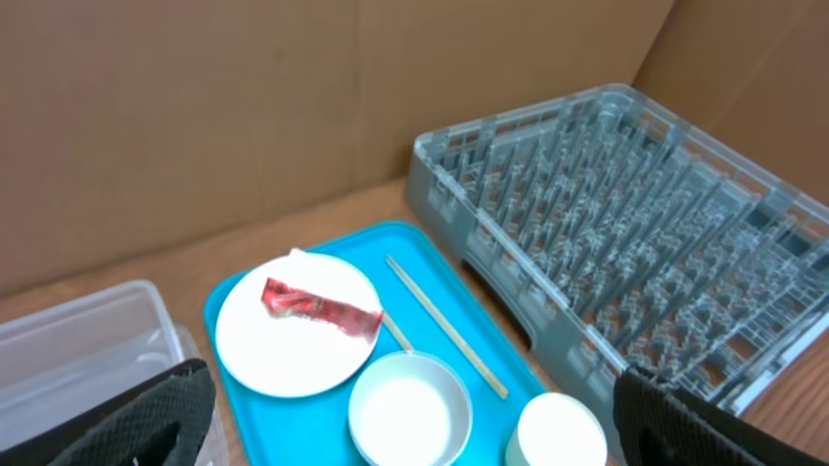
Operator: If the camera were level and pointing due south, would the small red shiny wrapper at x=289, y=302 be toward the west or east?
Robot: east
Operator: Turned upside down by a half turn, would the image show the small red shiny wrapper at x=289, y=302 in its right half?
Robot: yes
